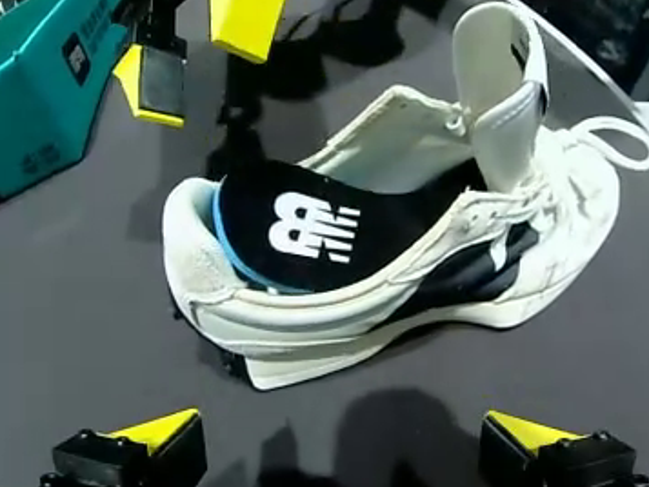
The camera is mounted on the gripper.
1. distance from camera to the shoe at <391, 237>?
The depth is 0.185 meters.
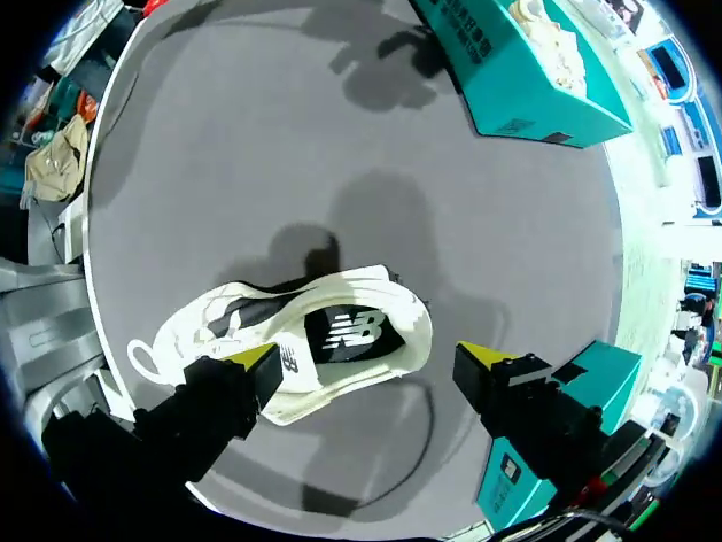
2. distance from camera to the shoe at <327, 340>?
The depth is 0.212 meters.
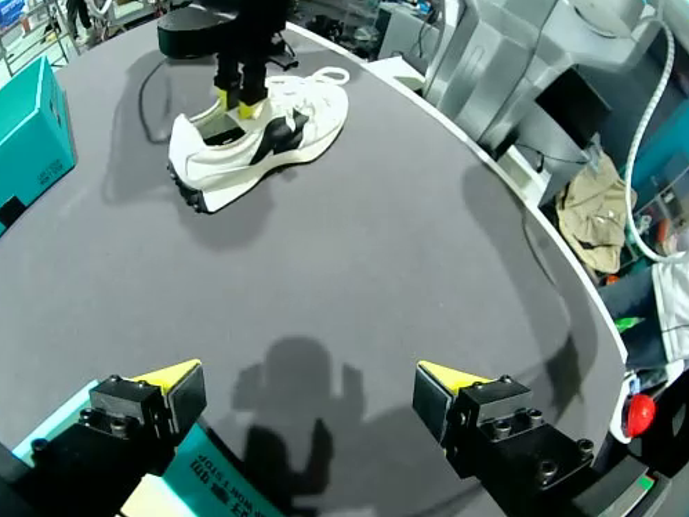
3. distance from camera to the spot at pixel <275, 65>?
The depth is 0.501 meters.
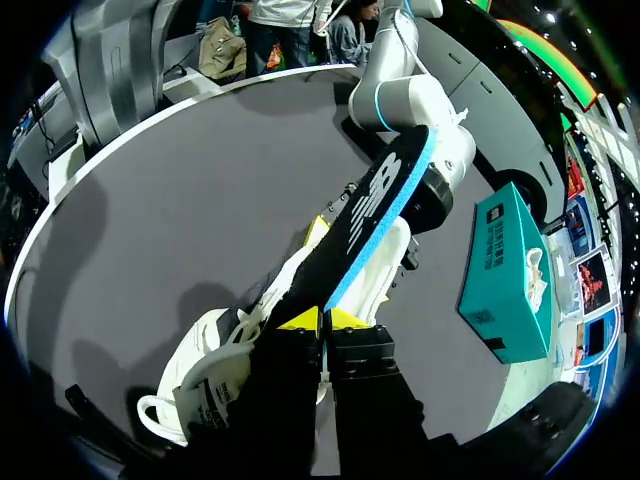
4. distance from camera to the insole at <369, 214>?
The depth is 0.112 meters.
